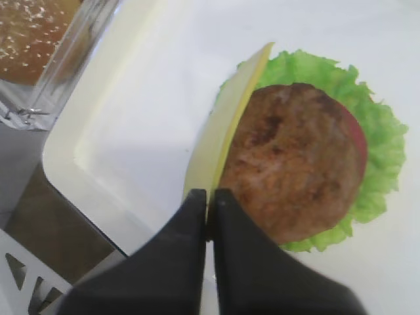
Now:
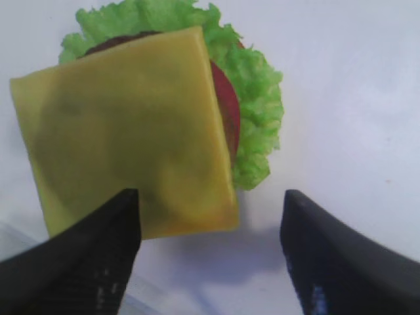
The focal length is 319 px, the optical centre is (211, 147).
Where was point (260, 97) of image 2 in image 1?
[383, 144]
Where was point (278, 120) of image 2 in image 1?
[399, 165]
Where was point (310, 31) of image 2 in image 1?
out of view
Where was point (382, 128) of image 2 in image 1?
out of view
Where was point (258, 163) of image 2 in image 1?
[375, 200]
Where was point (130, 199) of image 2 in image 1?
on the gripper
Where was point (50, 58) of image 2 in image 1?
[202, 93]
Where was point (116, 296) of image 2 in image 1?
on the gripper
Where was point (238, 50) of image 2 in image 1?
[368, 103]
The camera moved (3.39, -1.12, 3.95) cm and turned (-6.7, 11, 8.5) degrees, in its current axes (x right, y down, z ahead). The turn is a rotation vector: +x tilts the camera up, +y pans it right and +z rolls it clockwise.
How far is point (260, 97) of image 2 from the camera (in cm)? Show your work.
Same point in image 1: (383, 144)
Lens distortion: small
Corrected for the turn = (383, 144) rotated by (6.7, -11, -8.5) degrees = (307, 89)
Parallax in x = 307 − 260 = 47 px
Pixels from centre = 307 − 211 = 96 px
Depth = (focal length × move right − pixels from centre × move ahead) / parallax = (319 × 3.39 − 96 × 3.95) / 47 = (1081.41 − 379.2) / 47 = 702.21 / 47 = 14.9 cm
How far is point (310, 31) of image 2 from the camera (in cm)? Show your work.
Same point in image 1: out of view, so can't triangulate
Estimated depth ≈ 16.2 cm
